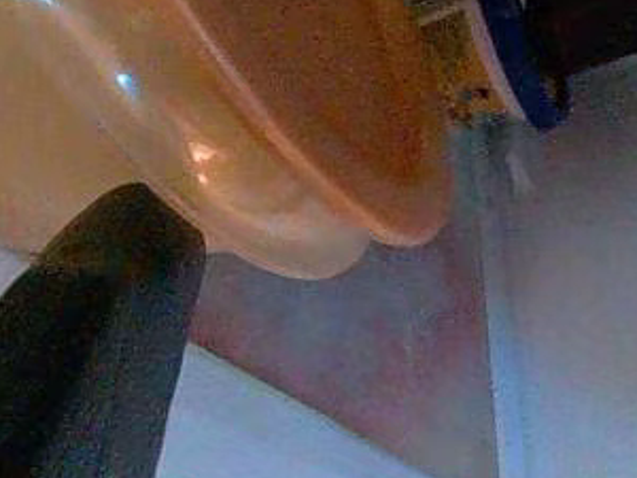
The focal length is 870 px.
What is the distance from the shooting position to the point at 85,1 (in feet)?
0.30

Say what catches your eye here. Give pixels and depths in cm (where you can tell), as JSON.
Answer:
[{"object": "orange tub", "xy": [83, 5], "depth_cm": 9.1}, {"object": "small dark bottle", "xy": [595, 5]}]

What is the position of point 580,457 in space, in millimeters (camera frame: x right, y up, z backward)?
(109, -91, -353)

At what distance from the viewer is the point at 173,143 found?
10.0 cm

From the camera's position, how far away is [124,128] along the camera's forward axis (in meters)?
0.10

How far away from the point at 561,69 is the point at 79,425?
0.40 meters

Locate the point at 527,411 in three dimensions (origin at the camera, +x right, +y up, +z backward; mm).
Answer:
(90, -74, -369)

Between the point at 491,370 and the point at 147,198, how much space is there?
0.28 metres

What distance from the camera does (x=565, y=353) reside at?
37.1 cm

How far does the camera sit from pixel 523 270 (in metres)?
0.40

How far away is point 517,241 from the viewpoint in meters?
0.40

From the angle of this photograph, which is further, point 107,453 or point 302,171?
point 302,171

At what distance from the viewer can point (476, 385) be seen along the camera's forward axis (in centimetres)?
33.4

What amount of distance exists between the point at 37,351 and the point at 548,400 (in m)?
0.32

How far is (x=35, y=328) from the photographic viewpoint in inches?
2.93

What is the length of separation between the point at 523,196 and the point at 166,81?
33.6 centimetres
